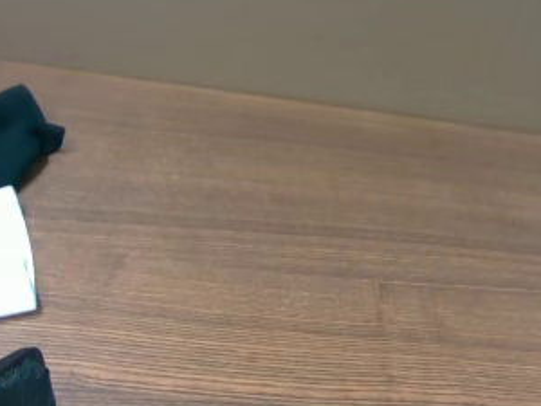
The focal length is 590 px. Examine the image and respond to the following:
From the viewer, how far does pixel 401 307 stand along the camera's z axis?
1.212 feet

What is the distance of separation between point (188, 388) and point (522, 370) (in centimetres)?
19.1

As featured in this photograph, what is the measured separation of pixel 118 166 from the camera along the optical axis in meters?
0.47

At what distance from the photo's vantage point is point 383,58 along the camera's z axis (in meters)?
0.59

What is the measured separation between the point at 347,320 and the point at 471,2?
0.36m

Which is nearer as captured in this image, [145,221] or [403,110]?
[145,221]

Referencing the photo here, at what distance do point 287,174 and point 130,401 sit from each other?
24.2cm

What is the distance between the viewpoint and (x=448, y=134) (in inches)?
23.44

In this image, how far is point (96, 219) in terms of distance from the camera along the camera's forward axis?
41.2cm

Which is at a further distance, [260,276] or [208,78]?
[208,78]

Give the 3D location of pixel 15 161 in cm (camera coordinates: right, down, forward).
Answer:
(-18.0, -3.0, 43.8)

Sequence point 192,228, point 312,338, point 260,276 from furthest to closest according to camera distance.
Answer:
point 192,228, point 260,276, point 312,338

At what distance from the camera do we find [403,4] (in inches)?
21.81

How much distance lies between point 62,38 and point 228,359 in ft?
1.36

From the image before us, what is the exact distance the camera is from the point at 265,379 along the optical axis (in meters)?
0.32

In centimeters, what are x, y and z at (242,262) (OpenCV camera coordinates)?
(-1.7, 3.9, 39.1)

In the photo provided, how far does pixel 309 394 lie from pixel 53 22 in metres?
0.46

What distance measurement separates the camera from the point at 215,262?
1.275 ft

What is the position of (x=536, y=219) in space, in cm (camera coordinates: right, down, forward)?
(22.7, 1.4, 47.8)

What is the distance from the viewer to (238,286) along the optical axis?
373 mm

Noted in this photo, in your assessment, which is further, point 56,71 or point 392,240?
point 56,71

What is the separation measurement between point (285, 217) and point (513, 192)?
220mm

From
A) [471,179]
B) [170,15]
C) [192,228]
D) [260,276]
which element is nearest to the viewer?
[260,276]
